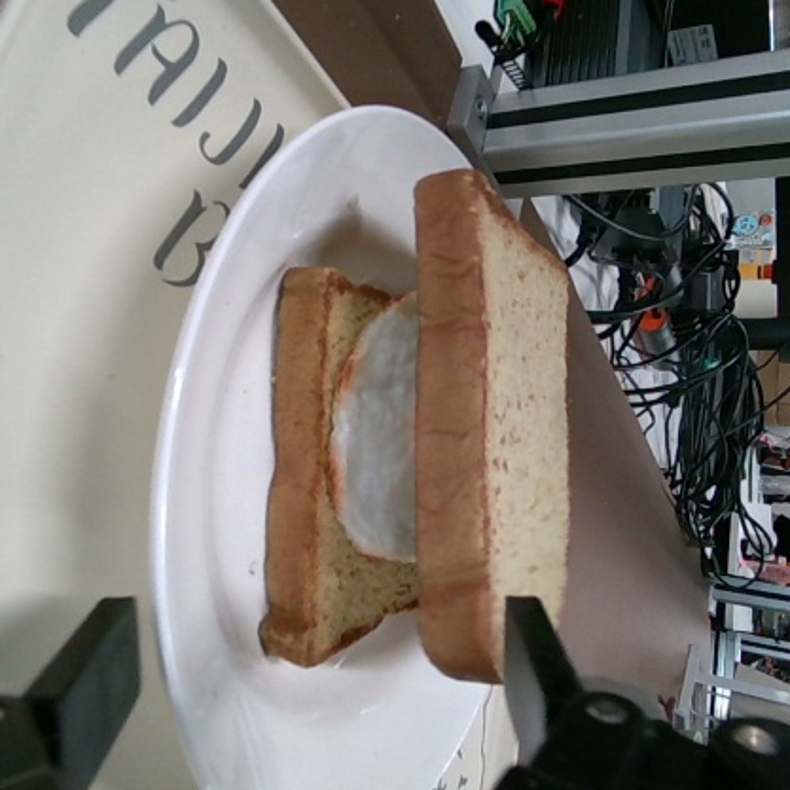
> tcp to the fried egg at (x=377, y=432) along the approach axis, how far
I'd say 5.5cm.
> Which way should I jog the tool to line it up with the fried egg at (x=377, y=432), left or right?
Right, no doubt.
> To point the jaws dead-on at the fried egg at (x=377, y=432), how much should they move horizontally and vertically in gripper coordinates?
Shift 1.3cm right and 3.1cm up.
